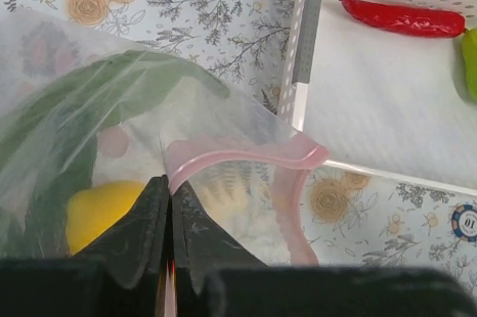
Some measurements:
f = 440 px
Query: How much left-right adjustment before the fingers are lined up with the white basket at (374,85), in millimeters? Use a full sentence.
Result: The lateral move that lines the hand up with the white basket at (374,85) is 215 millimeters to the right.
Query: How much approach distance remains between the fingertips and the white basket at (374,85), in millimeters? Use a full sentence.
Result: Along the tool axis, the white basket at (374,85) sits beyond the tool tip by 261 millimeters.
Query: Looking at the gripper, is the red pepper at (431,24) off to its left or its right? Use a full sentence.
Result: With respect to the fingers, the red pepper at (431,24) is located on the right.
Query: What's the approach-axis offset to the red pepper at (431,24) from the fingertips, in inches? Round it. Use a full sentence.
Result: The approach depth from the fingertips to the red pepper at (431,24) is about 12 inches.
